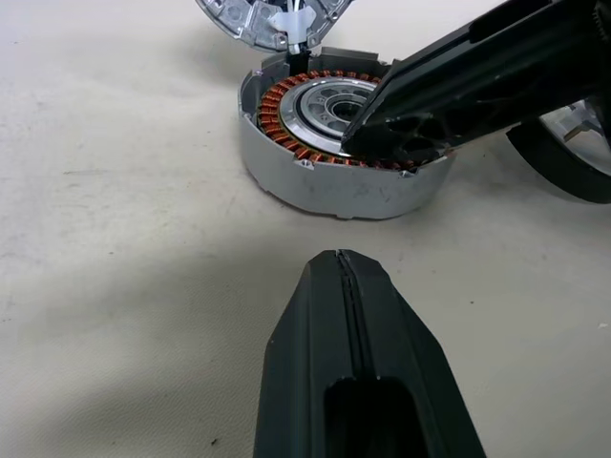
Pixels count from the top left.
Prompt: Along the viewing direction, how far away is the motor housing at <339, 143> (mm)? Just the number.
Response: 141

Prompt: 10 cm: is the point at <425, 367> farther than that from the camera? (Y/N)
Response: N

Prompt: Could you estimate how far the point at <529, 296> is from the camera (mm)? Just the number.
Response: 129

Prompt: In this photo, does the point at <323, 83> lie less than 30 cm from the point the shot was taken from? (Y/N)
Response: Y

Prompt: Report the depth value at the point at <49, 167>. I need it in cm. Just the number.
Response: 15.2

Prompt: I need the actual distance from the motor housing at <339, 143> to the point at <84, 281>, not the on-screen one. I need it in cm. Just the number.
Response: 9.8

